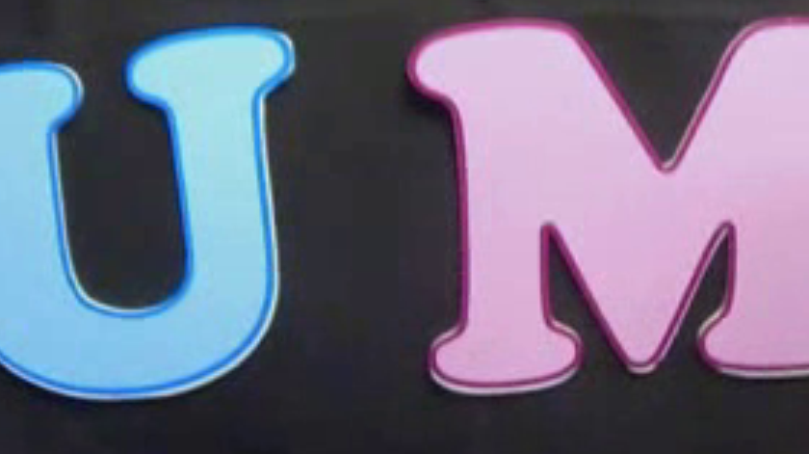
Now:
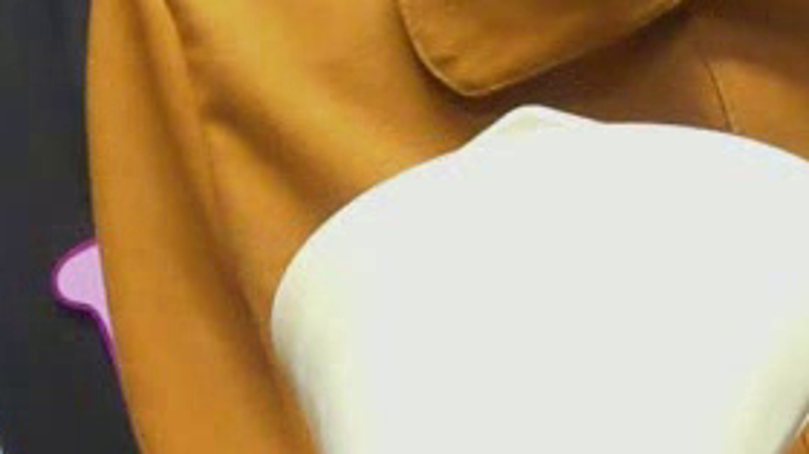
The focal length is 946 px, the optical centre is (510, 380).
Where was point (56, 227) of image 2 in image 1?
out of view
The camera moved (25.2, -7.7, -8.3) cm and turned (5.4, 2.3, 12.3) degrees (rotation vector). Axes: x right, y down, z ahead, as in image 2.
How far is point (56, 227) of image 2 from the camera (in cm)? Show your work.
In image 1: out of view, so can't triangulate
Estimated depth ≈ 74.7 cm
